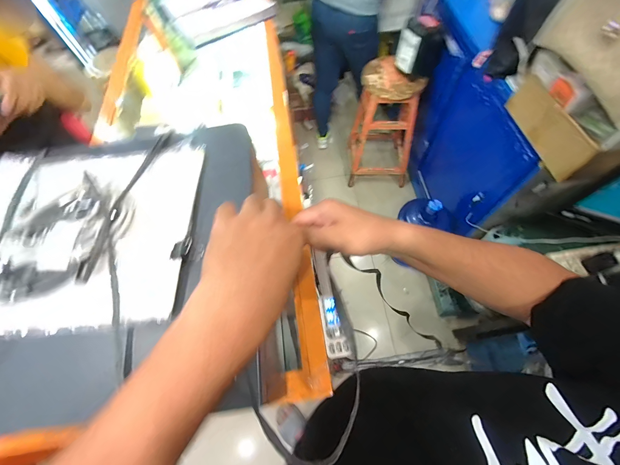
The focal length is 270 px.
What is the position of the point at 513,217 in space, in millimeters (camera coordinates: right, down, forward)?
(814, -60, 1077)

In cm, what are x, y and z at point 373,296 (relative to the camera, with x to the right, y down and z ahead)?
(36.6, 37.2, 155.1)

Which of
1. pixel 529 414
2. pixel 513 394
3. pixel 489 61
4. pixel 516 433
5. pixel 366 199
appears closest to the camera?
pixel 516 433

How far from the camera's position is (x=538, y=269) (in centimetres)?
32.5

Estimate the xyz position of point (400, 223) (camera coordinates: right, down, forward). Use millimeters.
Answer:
(109, -11, 325)

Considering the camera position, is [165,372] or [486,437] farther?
[486,437]

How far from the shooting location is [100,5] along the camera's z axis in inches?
59.53

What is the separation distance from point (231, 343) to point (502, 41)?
3.998 ft

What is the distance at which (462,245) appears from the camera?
329 mm

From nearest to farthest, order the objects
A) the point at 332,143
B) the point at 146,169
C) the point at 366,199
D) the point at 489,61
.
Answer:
the point at 146,169 → the point at 489,61 → the point at 366,199 → the point at 332,143

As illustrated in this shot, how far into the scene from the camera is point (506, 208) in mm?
1058

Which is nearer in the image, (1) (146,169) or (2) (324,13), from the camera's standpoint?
(1) (146,169)

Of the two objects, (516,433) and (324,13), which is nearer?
(516,433)

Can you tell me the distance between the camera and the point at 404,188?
1.833 m

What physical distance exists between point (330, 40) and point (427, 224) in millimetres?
1180

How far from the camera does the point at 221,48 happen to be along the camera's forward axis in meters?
1.099

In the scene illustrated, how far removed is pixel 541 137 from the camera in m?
0.748

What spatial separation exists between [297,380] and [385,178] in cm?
167.4

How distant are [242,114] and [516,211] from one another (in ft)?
3.610

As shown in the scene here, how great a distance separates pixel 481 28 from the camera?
1.058m

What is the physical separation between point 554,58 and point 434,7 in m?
0.883

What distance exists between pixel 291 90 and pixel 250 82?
1062 mm

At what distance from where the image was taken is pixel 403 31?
1.197 meters
